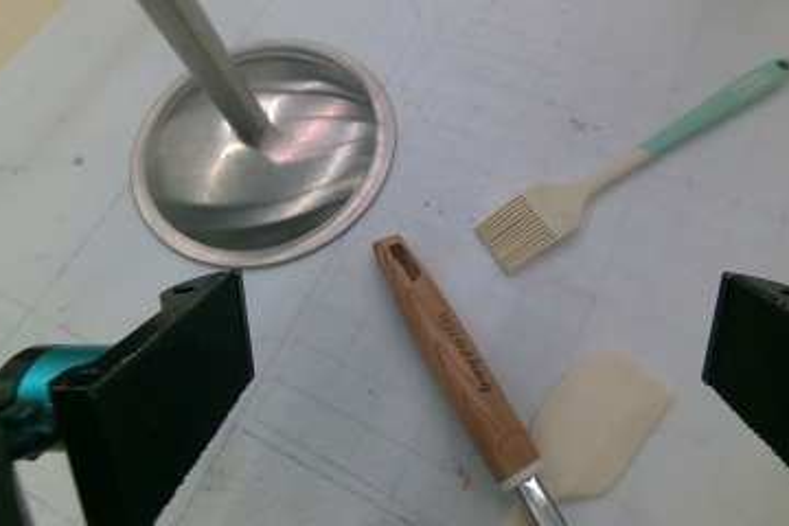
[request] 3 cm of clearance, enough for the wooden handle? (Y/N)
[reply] Y
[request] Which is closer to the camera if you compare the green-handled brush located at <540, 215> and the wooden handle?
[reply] The wooden handle
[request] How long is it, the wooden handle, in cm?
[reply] About 11.8 cm
